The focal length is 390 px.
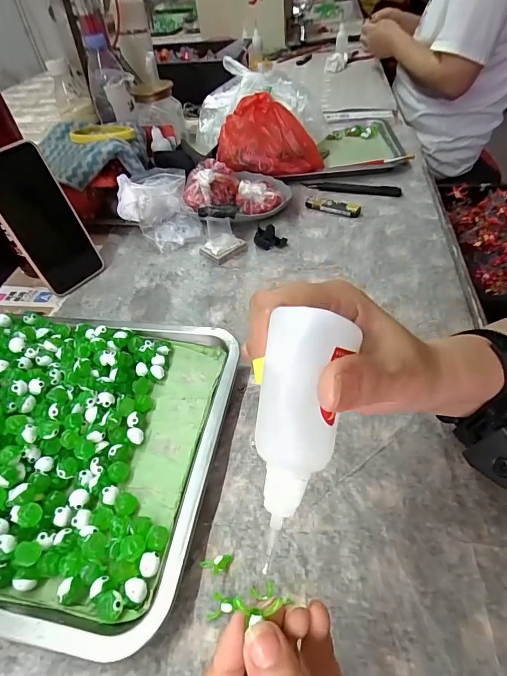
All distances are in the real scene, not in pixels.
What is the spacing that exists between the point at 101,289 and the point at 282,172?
0.325m

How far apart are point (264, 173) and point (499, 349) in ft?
1.490

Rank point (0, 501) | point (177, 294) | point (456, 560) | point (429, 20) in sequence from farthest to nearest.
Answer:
point (429, 20) > point (177, 294) > point (0, 501) > point (456, 560)

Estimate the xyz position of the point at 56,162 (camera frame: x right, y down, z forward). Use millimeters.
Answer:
(-286, -255, 560)

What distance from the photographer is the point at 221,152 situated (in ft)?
1.939

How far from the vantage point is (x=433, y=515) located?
0.879 feet

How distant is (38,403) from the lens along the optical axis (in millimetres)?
333

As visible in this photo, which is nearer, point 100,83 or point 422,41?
point 100,83

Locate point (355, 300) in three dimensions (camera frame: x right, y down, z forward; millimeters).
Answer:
(46, -17, 175)

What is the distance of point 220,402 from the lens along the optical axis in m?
0.328

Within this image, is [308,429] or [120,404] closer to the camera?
[308,429]

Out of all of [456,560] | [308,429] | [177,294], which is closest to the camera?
[308,429]

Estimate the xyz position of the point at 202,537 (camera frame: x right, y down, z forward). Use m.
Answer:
(-0.036, 0.141, 0.272)

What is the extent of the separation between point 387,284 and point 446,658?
32.9 cm

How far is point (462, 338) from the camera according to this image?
0.261m

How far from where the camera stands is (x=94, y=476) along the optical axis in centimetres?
30.2

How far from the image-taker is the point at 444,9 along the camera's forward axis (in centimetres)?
80.2

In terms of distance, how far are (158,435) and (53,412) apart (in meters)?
0.087

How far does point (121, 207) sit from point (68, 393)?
0.302m

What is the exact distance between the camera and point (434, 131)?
97.6 cm

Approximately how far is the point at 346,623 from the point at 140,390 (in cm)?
23.9

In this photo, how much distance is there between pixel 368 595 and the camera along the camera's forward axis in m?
0.241
